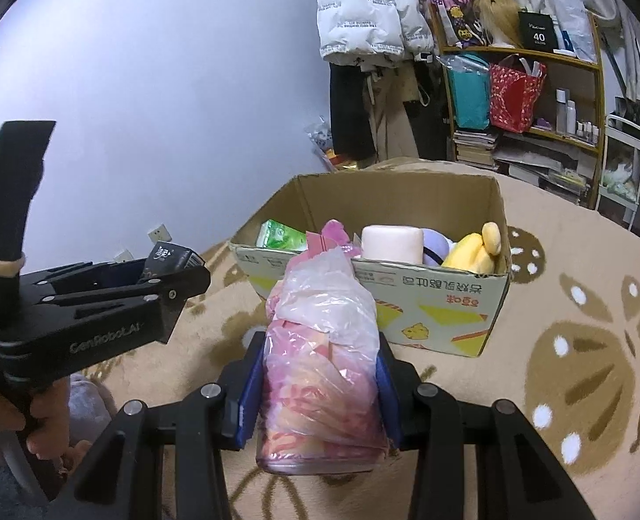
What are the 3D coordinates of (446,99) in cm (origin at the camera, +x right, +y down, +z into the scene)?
(57.4, -73.6, 98.4)

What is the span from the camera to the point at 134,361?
29.4cm

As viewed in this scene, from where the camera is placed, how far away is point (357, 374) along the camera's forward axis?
0.302 feet

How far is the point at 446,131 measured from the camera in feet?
3.495

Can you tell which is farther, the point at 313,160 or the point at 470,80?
the point at 313,160

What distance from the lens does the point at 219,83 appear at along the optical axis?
36.62 inches

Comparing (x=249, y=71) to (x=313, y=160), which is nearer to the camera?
(x=249, y=71)

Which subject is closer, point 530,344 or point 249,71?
point 530,344

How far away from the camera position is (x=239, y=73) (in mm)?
951

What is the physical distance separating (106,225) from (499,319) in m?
1.302

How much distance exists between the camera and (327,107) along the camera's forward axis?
4.070 ft

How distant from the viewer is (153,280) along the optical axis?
127 millimetres

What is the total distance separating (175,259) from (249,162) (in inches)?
44.43

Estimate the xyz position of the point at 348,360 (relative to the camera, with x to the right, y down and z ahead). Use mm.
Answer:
(11, 37, 96)

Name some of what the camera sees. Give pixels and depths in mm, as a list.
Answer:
- cardboard box (450, 325): 193 mm

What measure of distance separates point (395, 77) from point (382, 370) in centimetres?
124.5

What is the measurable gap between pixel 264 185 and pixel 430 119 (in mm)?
857

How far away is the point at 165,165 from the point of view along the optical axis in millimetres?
961
